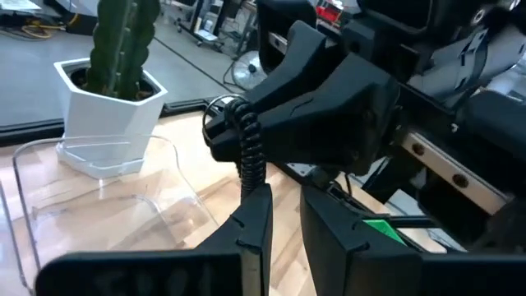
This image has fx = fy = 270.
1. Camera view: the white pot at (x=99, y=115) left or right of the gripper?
Left
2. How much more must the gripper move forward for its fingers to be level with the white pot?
9.7 in
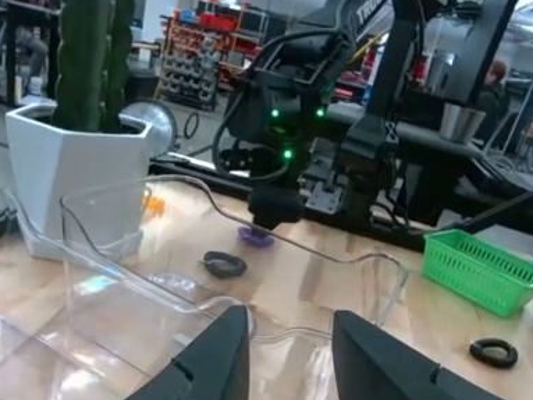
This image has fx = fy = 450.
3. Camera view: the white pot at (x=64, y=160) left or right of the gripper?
Left
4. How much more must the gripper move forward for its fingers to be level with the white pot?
12.7 in
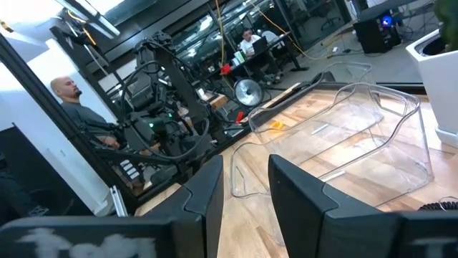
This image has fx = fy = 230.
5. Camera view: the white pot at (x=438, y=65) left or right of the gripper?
Right
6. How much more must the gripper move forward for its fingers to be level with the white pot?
6.5 in
